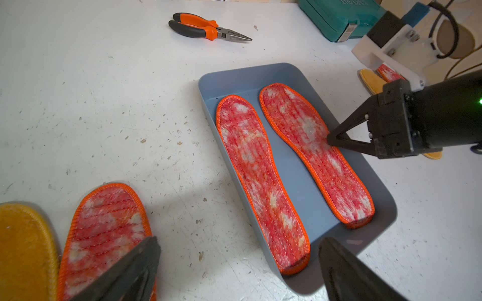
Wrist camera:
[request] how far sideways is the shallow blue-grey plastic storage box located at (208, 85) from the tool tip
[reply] It's 1.9 inches left.
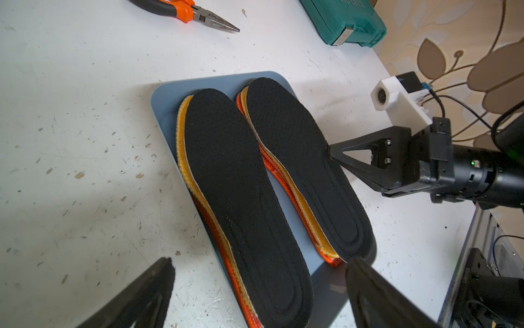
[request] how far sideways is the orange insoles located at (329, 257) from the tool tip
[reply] It's 3.3 inches right.
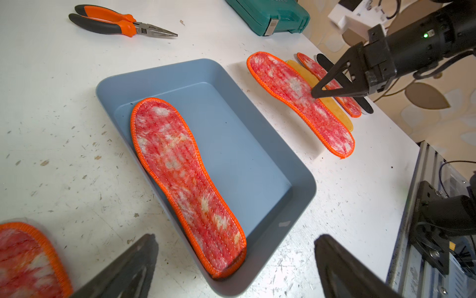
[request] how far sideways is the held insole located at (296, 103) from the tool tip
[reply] It's 4.1 inches right.
